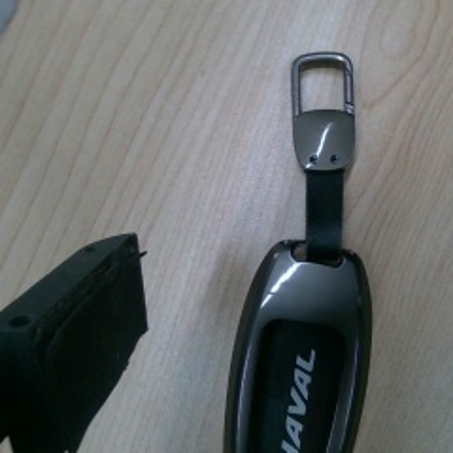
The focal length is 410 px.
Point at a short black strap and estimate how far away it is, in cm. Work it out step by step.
Pixel: (323, 182)
Edge pixels: (324, 172), (324, 261)
Span in pixels = 261 - 172 = 89 px
Real span ≈ 2.9 cm
Depth = focal length × real span / span in pixels = 410 × 2.9 / 89 = 13.4 cm
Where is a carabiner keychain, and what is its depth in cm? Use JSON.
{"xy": [302, 344], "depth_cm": 12.2}
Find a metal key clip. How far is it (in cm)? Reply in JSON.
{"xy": [323, 129], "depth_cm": 13.3}
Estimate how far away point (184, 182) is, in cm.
14.4
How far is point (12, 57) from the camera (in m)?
0.152
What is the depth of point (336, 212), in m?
0.130
